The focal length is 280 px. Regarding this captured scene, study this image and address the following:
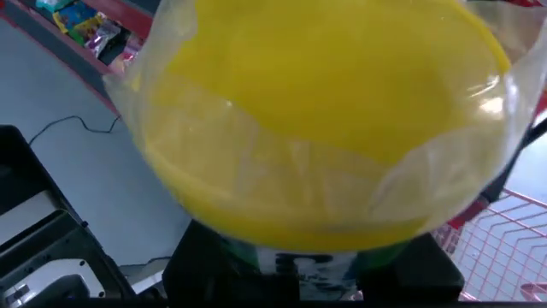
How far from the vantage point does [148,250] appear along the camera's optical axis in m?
1.180

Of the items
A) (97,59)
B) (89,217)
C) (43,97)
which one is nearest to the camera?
(97,59)

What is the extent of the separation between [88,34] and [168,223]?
81.4 cm

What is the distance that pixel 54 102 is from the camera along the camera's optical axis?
1549 mm

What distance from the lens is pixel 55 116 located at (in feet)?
4.961

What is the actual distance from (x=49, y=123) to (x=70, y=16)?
697 millimetres

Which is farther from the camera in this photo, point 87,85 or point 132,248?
point 87,85

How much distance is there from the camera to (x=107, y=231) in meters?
1.246

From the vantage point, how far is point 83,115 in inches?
59.16

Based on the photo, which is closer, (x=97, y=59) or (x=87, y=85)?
(x=97, y=59)

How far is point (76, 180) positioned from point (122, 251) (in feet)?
1.554

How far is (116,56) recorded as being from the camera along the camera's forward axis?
105.1cm

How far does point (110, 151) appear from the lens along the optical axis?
143.2cm

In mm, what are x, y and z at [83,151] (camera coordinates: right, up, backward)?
(-978, 6, -1445)

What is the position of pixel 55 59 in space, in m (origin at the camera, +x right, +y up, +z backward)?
(-1.281, 0.554, -1.652)

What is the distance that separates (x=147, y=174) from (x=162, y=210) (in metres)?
0.207

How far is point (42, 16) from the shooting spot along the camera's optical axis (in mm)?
1164

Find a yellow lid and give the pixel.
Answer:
(332,102)
